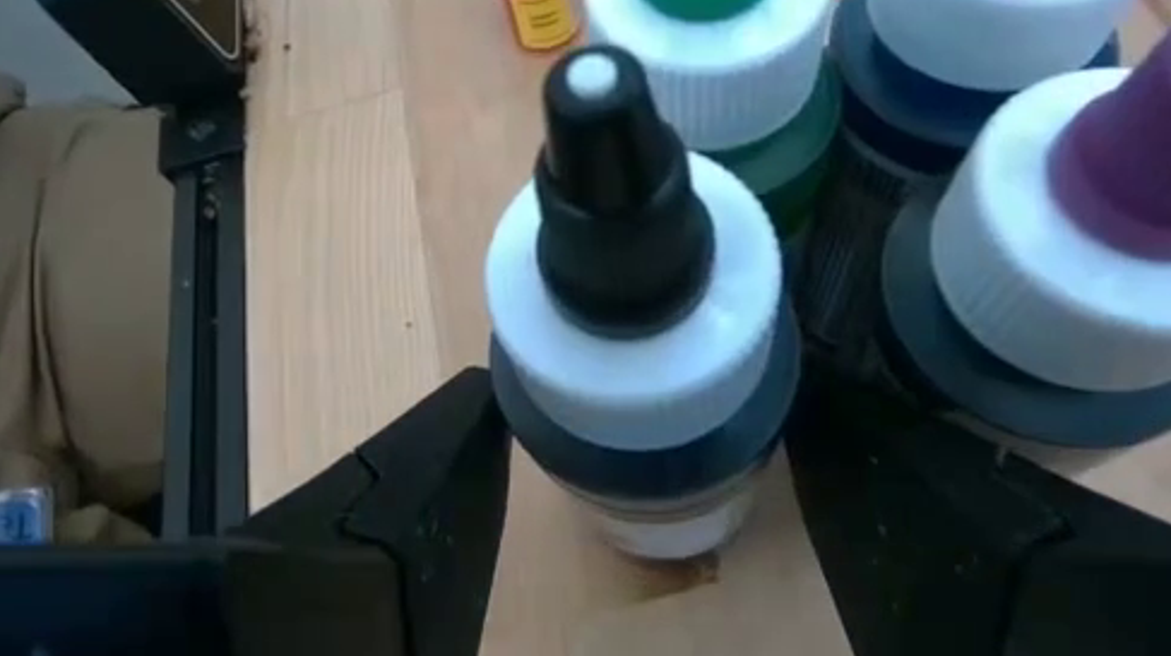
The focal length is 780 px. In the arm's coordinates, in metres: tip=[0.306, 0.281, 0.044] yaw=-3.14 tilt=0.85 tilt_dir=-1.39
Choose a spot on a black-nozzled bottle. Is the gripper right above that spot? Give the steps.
Black-nozzled bottle: pixel (635, 306)
Going straight down, the gripper lands at: (649, 386)
Offset right in the picture: about 0.004 m
Offset up in the picture: about -0.007 m, after correcting for the viewing angle (in raw pixels, the point is above the landing spot)
Picture right, in the arm's axes = (cos(yaw), sin(yaw)) = (cos(-3.14), sin(-3.14)) = (-1.000, -0.002)
Picture up, in the arm's axes = (-sin(yaw), cos(yaw)) = (0.002, -1.000)
Move = offset right * picture right + offset up * picture up = 0.004 * (-1.000, -0.002) + (-0.007) * (0.002, -1.000) = (-0.004, 0.007) m
Target = tip + move = (0.306, 0.281) + (-0.004, 0.007) = (0.302, 0.288) m
Length of the move = sqrt((-0.004)^2 + 0.007^2) = 0.008 m
Lined up (within 0.02 m)? 0.008 < 0.02, so yes
